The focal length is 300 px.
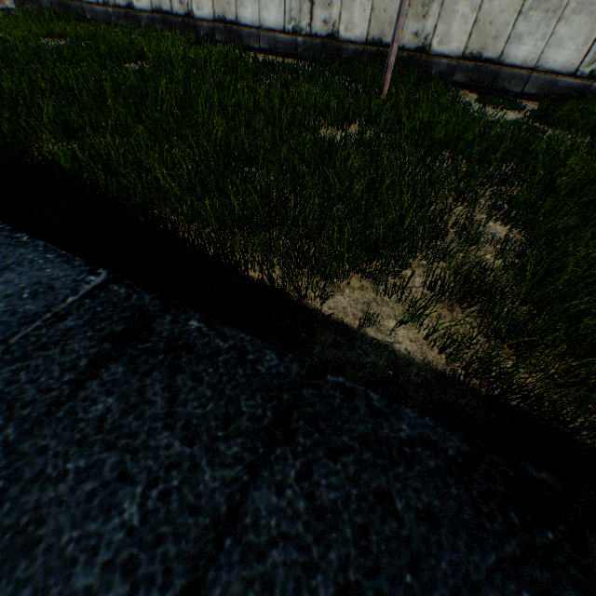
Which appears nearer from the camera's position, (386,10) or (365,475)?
(365,475)

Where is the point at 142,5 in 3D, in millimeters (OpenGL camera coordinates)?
(-7654, 14458, -14711)

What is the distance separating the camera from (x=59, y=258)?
117 inches

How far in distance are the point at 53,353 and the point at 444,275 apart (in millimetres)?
4020

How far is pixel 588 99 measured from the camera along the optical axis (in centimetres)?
982

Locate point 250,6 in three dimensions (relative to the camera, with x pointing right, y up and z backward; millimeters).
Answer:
(-2059, 12537, -12797)

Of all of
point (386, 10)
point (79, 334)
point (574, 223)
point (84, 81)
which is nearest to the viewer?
point (79, 334)

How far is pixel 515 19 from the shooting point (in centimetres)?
982

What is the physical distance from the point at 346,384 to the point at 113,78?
11.1 m

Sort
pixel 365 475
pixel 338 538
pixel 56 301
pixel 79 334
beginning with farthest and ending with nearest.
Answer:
1. pixel 56 301
2. pixel 79 334
3. pixel 365 475
4. pixel 338 538

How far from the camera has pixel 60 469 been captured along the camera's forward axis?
1.77 m

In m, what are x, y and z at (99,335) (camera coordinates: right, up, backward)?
(-1.60, -0.30, -2.40)

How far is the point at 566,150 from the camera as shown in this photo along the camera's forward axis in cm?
643

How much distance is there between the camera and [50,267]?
288 centimetres

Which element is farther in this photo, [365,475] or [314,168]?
[314,168]

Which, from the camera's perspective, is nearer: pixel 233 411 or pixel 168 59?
pixel 233 411

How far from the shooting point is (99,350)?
7.59 feet

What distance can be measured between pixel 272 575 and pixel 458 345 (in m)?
2.53

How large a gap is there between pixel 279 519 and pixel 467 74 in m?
15.0

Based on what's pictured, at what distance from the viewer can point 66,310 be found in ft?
8.37

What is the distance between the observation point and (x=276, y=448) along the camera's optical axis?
1.92 metres

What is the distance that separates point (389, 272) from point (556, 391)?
2139 millimetres

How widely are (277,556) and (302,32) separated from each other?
16732mm
